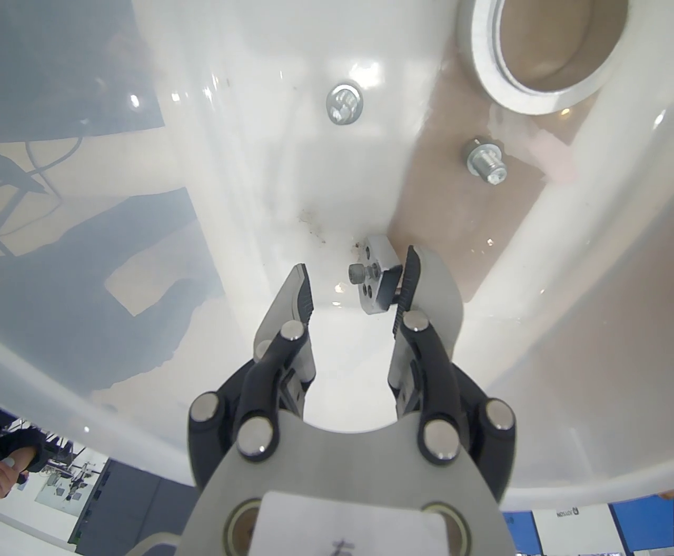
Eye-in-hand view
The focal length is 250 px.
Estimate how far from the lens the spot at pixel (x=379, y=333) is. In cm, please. 19.0 centimeters
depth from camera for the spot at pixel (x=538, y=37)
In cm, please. 7.1 centimeters
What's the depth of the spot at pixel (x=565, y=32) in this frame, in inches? 2.7 inches
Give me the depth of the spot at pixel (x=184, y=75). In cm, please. 8.2 centimeters
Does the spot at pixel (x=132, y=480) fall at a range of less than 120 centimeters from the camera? no
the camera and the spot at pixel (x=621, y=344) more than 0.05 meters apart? yes
